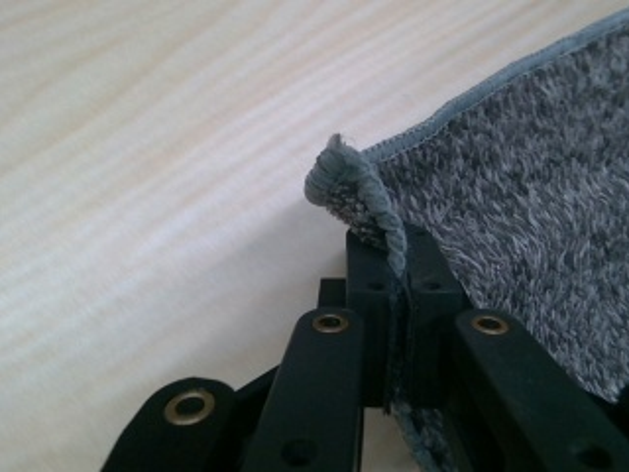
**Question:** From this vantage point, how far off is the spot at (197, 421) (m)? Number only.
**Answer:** 0.058

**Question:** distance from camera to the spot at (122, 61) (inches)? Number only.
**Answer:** 6.6

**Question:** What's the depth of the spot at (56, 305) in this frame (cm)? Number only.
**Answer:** 13.3

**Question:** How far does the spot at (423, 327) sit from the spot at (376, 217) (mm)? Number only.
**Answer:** 28

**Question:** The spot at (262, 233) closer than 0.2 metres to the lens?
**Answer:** yes

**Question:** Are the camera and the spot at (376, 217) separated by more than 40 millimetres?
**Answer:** yes

